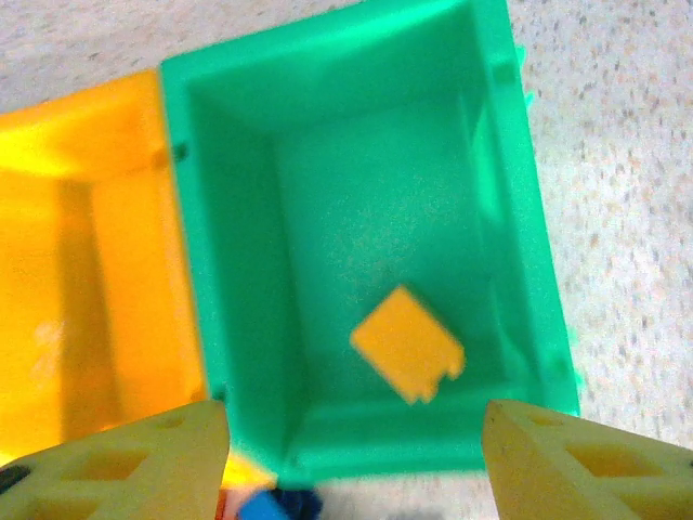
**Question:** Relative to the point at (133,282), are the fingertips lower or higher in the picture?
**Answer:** lower

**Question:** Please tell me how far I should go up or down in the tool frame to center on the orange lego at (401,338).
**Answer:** down by 36mm

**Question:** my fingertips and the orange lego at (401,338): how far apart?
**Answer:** 89mm

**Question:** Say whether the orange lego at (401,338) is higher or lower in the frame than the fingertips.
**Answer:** higher

